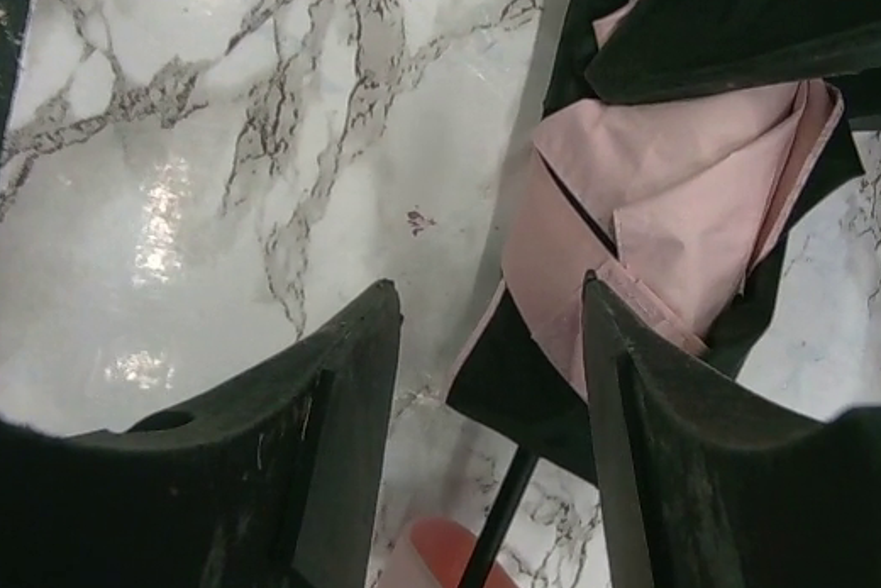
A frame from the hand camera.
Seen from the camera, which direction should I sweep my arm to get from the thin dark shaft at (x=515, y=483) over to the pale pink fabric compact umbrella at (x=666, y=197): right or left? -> Right
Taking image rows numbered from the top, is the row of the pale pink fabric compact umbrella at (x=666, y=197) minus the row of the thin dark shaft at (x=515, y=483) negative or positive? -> Negative
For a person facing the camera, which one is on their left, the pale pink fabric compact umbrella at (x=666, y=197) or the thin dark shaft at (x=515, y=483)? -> The pale pink fabric compact umbrella
